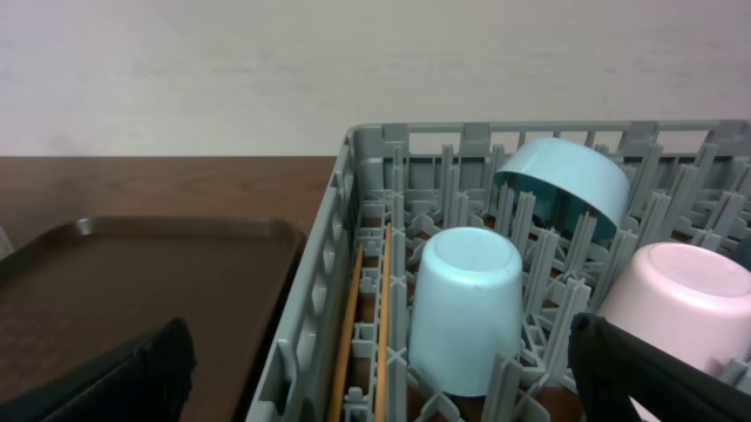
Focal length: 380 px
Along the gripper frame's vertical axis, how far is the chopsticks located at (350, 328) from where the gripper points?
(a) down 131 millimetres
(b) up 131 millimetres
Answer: (a) down 131 millimetres
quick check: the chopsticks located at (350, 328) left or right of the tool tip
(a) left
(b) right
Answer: (a) left
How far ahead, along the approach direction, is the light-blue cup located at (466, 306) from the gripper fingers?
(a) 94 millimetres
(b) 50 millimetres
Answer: (a) 94 millimetres
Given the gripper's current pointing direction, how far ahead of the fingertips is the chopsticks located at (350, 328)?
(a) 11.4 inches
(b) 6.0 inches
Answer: (b) 6.0 inches
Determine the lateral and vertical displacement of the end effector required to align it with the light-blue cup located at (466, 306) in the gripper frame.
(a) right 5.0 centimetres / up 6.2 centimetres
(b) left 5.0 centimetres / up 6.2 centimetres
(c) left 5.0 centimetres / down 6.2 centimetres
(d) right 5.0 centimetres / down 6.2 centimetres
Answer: (d) right 5.0 centimetres / down 6.2 centimetres
